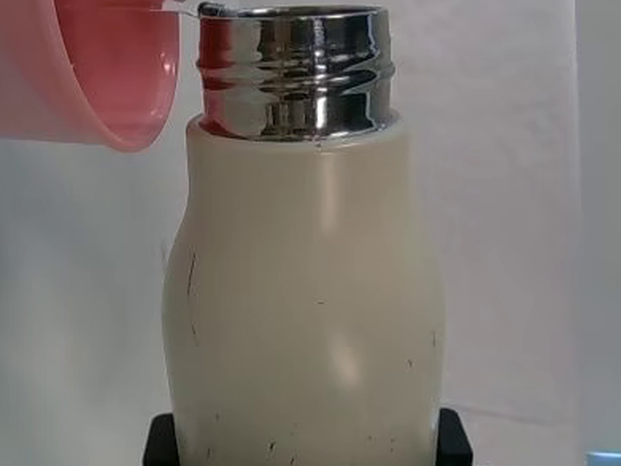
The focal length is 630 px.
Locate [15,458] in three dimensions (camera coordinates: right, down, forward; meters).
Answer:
(-0.110, 0.084, 0.227)

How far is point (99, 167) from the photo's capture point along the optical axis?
0.299 m

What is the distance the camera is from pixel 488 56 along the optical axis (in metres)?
0.585

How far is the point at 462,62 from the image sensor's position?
58.7 centimetres

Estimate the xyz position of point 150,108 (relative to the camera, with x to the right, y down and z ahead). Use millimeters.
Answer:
(-40, -31, 155)

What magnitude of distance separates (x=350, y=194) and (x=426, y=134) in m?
0.480

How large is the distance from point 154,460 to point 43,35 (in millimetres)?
104

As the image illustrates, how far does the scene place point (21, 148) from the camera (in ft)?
0.767

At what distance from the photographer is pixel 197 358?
13.9cm

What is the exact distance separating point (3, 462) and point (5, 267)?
7.0 cm

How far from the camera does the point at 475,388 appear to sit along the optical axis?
0.560 meters

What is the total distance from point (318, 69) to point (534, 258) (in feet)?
1.619

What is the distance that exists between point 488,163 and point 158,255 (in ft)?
1.090

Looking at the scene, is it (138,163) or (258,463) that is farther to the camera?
(138,163)

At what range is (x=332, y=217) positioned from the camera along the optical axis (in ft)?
0.402

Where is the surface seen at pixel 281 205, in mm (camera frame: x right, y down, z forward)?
(-6, -5, 121)

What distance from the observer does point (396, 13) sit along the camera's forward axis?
1.960 ft

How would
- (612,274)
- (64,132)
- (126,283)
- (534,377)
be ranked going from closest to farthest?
(64,132) → (126,283) → (534,377) → (612,274)

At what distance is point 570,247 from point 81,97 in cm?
52.7

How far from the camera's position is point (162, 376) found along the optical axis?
379mm

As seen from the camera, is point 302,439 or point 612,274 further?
point 612,274

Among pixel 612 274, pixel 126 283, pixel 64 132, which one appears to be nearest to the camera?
pixel 64 132

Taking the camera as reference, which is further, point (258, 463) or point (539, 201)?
point (539, 201)
